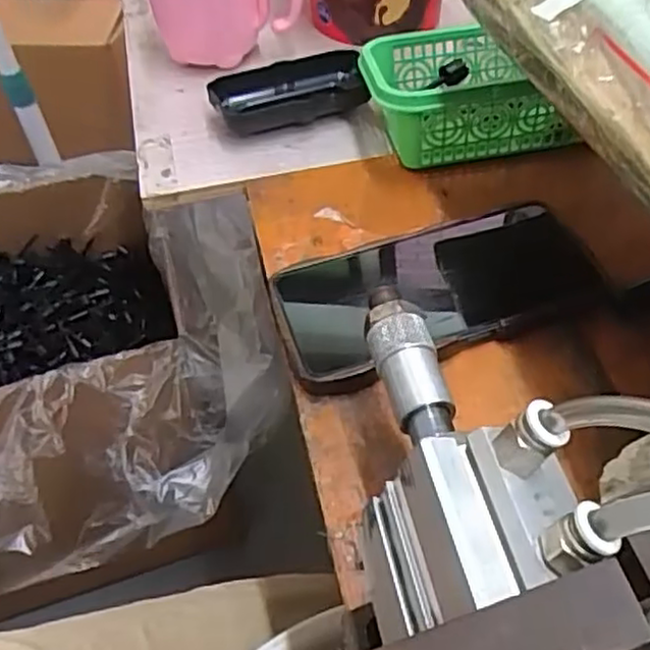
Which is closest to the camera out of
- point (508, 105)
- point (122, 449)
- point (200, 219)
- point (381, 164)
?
point (508, 105)

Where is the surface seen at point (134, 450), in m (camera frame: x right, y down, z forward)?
(-0.176, 0.116, 0.684)

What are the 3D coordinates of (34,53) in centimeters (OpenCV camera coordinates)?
(-59.0, -55.6, 145.8)

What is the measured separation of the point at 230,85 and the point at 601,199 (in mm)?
258

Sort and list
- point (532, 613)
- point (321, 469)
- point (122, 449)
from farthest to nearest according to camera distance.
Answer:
point (122, 449), point (321, 469), point (532, 613)

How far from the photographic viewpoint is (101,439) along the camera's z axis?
2.327 feet

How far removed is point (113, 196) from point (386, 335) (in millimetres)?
712

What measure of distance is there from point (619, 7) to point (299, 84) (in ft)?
0.89

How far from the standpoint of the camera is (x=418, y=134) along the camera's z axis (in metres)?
0.41

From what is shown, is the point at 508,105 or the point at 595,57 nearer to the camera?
the point at 595,57

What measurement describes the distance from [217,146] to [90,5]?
110.0cm

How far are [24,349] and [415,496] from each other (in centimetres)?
71.0

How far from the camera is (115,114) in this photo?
150.8 cm

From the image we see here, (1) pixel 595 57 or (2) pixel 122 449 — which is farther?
(2) pixel 122 449

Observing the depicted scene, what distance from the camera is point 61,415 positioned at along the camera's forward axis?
0.68 meters

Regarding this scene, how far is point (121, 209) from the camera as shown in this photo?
913 millimetres

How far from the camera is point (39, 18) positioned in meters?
1.42

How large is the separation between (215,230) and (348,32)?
0.35 metres

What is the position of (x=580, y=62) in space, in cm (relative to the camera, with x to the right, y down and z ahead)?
(10.1, -10.4, 26.6)

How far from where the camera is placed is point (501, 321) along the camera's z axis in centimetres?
34.2

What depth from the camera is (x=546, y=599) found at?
168 millimetres

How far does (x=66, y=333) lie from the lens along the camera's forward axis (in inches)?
33.43

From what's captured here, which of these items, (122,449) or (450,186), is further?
(122,449)
